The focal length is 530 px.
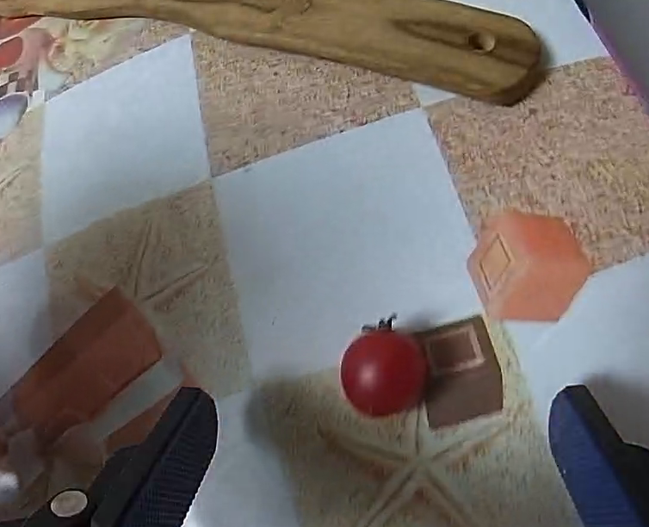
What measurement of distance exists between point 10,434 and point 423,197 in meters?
0.152

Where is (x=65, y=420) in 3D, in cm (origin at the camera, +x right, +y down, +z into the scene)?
(-8.1, 4.8, 14.5)

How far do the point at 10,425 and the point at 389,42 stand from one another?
172 mm

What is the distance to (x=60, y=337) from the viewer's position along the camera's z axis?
153 millimetres

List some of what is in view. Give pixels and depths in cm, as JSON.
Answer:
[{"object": "red cherry tomato", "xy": [384, 372], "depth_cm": 11.6}]

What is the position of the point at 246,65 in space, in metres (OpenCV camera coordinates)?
(-0.027, -0.066, 0.166)

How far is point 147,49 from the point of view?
0.179m

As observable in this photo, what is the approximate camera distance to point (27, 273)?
0.534 feet

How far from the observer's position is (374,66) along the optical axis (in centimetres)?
15.0

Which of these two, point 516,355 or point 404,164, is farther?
point 404,164

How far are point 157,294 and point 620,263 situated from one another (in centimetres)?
12.9

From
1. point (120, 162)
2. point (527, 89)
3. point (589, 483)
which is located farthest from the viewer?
point (120, 162)

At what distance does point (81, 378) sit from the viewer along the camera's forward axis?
5.81 inches

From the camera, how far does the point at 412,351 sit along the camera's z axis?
11.8 centimetres

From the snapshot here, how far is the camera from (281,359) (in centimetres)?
13.7

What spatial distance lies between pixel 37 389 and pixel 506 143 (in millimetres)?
163

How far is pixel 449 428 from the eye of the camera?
0.123 metres

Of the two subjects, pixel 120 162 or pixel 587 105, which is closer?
pixel 587 105
